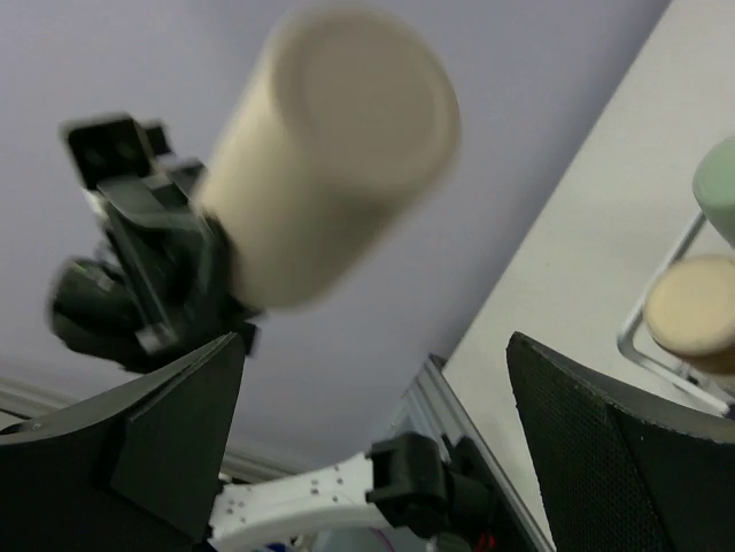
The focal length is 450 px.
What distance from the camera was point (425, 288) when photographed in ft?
2.39

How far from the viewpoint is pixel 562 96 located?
66.7 centimetres

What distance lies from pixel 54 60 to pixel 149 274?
496mm

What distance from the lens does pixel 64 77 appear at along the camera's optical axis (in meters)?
0.55

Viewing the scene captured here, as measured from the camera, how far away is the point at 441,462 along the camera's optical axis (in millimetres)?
476

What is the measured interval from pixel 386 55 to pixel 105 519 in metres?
0.13

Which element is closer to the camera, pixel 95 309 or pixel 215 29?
pixel 95 309

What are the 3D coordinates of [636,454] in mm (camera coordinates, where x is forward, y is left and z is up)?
(74, -43, -28)

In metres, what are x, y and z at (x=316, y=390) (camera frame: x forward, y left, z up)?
(0.753, 0.100, -0.178)

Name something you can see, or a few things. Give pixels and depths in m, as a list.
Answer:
- beige cup [333, 150]: 0.122 m

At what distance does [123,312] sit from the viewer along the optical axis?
28.2cm

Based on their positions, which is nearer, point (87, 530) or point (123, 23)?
point (87, 530)

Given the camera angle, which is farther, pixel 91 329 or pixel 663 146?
pixel 663 146

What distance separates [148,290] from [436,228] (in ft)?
1.73

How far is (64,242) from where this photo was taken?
60.7cm

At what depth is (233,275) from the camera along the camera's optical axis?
0.632ft

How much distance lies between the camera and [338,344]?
73.2 cm

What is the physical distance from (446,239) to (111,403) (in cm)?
64.6
